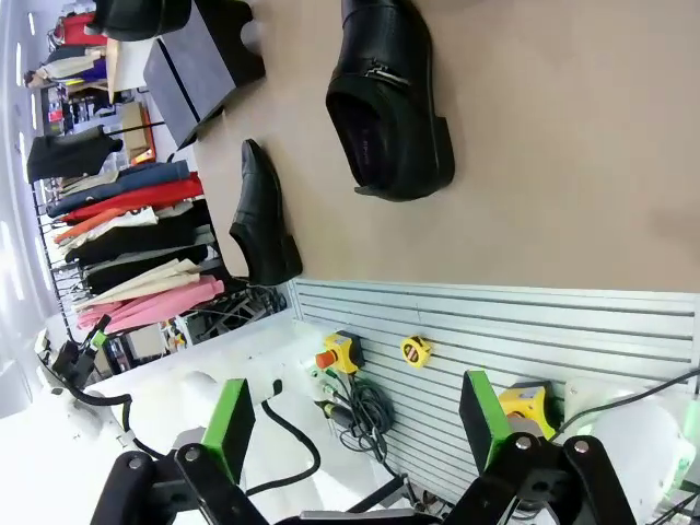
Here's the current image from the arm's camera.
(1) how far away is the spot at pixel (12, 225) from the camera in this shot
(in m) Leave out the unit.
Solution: 4.514
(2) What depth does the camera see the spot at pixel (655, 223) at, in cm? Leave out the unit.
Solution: 24.5
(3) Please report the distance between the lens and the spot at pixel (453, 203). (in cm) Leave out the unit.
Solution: 41.0
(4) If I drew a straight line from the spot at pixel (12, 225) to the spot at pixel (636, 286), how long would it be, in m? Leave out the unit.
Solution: 7.008
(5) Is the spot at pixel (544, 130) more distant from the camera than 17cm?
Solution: Yep.
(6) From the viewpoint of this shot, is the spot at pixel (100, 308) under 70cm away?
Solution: Nope.
